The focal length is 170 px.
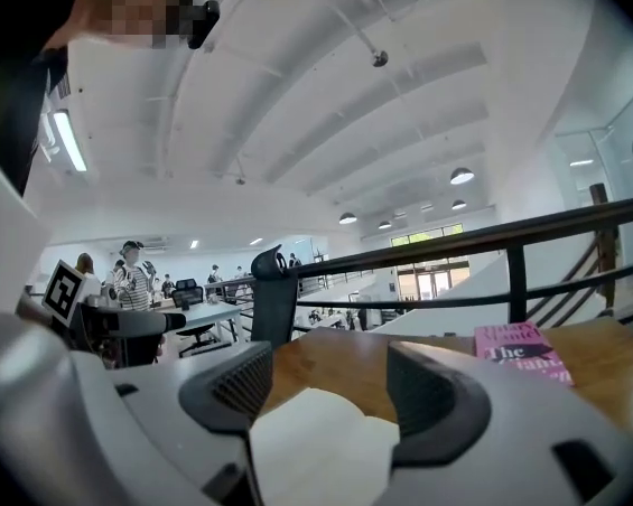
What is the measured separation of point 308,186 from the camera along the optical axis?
5343 millimetres

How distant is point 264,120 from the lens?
2.39m

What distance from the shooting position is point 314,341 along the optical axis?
0.56 meters

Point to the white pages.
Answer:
(322,447)

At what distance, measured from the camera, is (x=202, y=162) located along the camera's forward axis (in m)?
3.06

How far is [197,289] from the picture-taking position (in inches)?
97.97

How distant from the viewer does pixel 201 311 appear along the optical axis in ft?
4.71

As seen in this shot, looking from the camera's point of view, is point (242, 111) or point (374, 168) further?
point (374, 168)

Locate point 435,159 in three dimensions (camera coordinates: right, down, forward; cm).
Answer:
(322.0, -262.2, 369.6)

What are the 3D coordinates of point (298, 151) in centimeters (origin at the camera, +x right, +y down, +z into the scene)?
(-44.5, -240.6, 368.6)

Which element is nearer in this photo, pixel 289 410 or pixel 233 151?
pixel 289 410

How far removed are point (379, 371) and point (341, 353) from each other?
0.466 ft

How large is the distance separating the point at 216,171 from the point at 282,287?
12.624ft

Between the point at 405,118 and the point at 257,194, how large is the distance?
4.26 metres

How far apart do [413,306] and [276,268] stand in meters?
0.63

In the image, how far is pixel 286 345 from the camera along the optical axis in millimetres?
560

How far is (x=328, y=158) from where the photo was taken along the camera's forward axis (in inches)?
160.25
